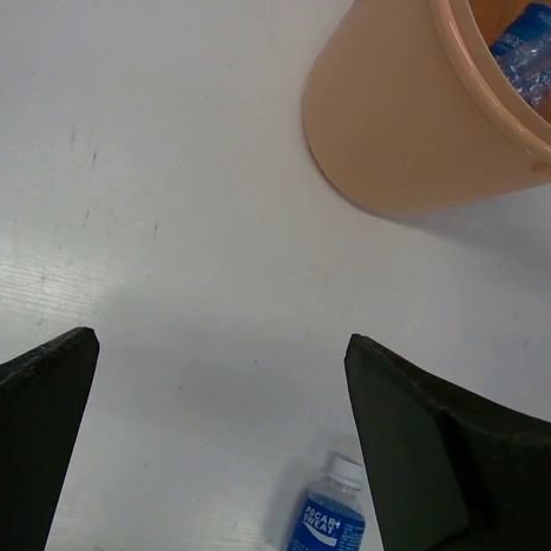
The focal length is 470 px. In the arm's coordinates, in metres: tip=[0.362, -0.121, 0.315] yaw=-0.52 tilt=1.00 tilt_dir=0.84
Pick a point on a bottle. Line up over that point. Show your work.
Bottle: at (328, 531)
Where the gripper would land: (136, 331)
Error right in the image ≈ 0.171 m
Error up in the image ≈ -0.181 m
Image right, in the arm's axes = (cos(yaw), sin(yaw)) = (cos(-0.52), sin(-0.52)) = (0.868, -0.497)
Image up, in the arm's axes = (-sin(yaw), cos(yaw)) = (0.497, 0.868)
Move = error right × image right + error up × image up = 0.171 × (0.868, -0.497) + (-0.181) × (0.497, 0.868) = (0.058, -0.242) m
Goal = tip + move = (0.362, -0.121) + (0.058, -0.242) = (0.420, -0.363) m
Distance to move = √(0.058² + (-0.242)²) = 0.249 m
Lined up to begin with (within 0.02 m)? 0.249 ≥ 0.02, so no
